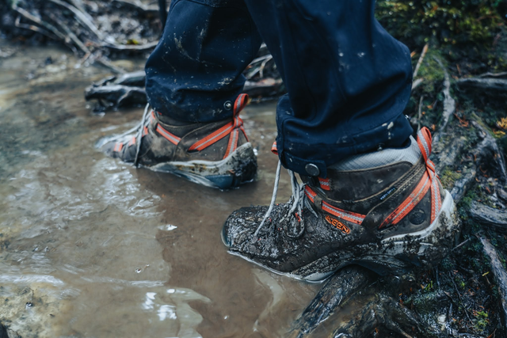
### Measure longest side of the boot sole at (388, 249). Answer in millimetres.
Approximately 290 millimetres.

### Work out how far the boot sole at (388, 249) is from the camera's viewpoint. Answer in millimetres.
Approximately 603 millimetres.

